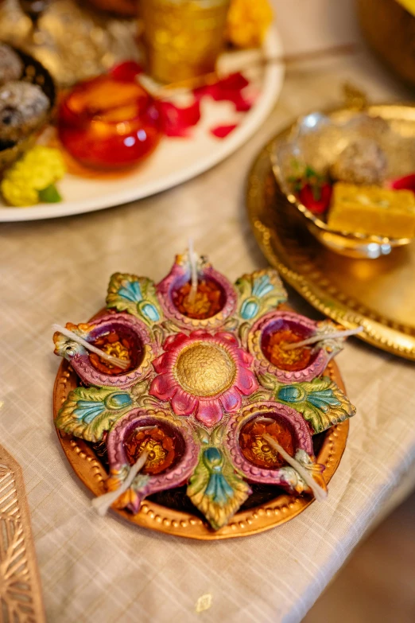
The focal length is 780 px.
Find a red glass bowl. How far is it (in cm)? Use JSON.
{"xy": [109, 123], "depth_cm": 58.1}
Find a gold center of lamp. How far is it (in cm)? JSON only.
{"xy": [205, 369], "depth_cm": 46.1}
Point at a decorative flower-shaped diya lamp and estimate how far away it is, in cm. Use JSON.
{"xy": [202, 387], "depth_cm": 45.7}
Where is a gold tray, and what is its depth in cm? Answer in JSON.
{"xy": [175, 498], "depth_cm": 43.4}
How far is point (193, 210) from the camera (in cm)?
61.9
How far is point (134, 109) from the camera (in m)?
0.59
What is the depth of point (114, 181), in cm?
61.4
